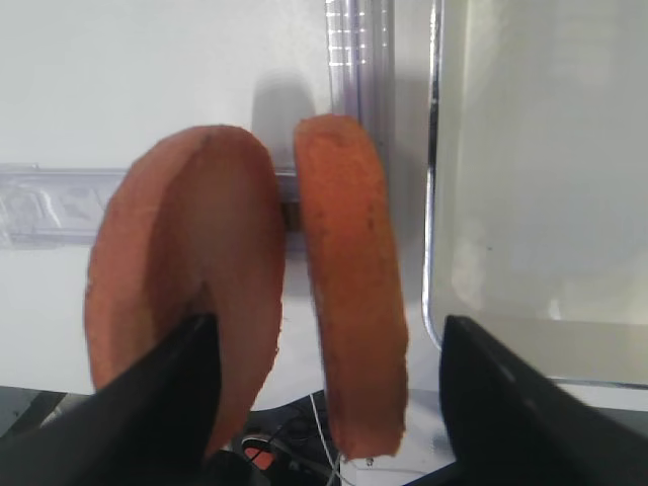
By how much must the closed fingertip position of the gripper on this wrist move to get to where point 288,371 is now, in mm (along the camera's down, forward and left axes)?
(43, 114, 19)

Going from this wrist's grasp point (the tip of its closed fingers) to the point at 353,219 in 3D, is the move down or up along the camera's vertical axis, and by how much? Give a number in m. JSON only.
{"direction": "up", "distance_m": 0.028}

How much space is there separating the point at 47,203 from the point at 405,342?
181mm

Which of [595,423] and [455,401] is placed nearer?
[595,423]

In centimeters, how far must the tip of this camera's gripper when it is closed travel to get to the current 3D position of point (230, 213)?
4.4

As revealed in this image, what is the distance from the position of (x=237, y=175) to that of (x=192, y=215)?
0.028 meters

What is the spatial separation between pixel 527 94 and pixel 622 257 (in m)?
0.070

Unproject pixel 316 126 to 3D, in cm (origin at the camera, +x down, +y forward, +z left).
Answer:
(-2.3, 12.3, 0.2)

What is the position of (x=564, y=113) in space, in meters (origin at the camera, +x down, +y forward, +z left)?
(-0.034, 0.162, -0.077)

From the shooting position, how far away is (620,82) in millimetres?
155

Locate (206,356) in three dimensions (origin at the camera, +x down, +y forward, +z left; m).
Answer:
(0.030, 0.109, 0.026)

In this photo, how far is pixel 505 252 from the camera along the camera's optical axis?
0.613 feet

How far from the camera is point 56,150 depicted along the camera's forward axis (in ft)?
0.670

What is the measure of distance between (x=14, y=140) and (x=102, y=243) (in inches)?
5.20

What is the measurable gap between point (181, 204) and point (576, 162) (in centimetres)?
13.0

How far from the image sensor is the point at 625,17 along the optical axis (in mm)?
147

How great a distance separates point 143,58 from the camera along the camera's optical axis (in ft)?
0.594

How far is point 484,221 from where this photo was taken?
0.183 meters

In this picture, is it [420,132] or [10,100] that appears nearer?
[420,132]

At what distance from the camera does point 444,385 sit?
11.4 cm

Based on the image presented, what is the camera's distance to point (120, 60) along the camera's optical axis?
18.3 cm

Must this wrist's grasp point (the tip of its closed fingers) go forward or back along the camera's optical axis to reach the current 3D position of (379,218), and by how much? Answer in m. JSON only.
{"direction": "back", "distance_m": 0.020}

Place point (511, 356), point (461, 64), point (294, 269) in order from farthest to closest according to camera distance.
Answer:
1. point (294, 269)
2. point (461, 64)
3. point (511, 356)

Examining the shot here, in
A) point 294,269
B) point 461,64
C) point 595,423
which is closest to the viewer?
point 595,423

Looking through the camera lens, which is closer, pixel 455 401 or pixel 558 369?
pixel 455 401

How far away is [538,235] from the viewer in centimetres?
18.2

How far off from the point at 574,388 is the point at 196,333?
174mm
